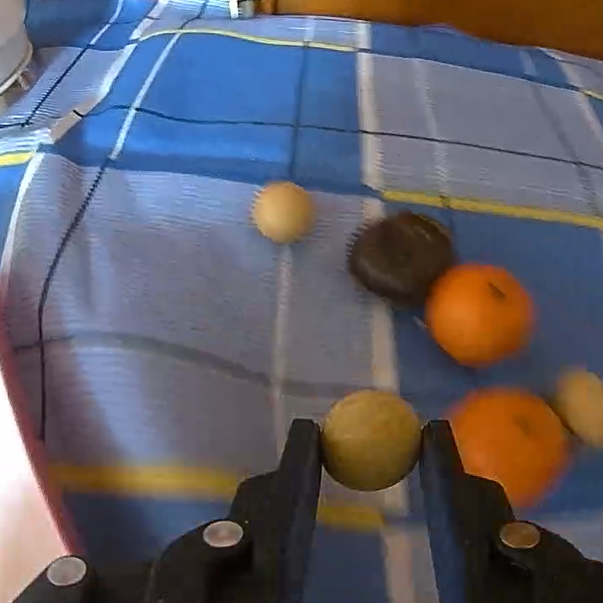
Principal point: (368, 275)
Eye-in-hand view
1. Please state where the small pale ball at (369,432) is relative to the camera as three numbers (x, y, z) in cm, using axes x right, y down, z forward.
0.0, 2.8, 10.6
